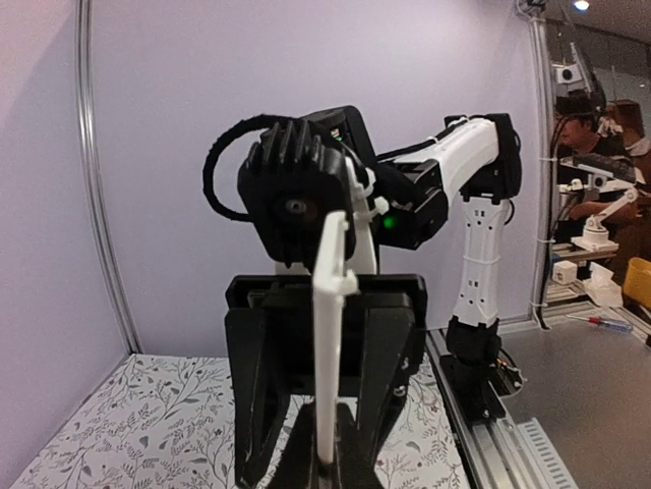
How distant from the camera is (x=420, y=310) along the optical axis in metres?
0.157

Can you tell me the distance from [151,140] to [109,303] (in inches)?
16.06

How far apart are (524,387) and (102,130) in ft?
3.400

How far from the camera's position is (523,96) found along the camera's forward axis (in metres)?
0.615

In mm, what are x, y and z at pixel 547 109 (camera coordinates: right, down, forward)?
(479, -279, 599)

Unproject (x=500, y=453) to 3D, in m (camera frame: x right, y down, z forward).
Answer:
(0.256, 0.306, 0.390)

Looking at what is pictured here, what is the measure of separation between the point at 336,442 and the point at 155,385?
71.0cm

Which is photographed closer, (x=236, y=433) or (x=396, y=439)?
(x=236, y=433)

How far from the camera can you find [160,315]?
784 millimetres

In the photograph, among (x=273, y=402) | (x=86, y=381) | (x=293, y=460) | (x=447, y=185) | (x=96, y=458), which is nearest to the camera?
(x=293, y=460)

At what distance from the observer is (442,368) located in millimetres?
614

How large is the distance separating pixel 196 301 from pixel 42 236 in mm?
381

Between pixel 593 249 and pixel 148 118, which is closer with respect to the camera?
pixel 148 118

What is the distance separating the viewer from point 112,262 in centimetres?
74.5

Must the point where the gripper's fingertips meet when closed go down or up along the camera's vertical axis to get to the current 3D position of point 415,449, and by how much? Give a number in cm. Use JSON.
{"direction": "down", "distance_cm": 25.5}

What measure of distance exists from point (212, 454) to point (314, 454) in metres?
0.503

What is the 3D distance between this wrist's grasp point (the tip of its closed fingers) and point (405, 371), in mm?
53

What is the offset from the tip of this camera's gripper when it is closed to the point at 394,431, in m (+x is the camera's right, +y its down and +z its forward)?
(0.110, 0.245, 0.385)

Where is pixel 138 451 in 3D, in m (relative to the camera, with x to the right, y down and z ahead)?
(-0.303, 0.347, 0.444)

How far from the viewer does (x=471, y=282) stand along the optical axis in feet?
1.591

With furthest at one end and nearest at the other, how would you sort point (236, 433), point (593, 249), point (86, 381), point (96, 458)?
point (593, 249) > point (86, 381) > point (96, 458) > point (236, 433)

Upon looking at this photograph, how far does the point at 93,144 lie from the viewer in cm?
67.8

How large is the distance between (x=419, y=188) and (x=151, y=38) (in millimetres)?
713

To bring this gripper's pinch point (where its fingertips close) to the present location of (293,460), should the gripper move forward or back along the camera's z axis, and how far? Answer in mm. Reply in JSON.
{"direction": "back", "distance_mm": 30}

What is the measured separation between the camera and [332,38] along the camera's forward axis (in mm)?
612

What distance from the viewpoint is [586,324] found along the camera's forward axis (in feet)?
2.140

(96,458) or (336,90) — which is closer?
(96,458)
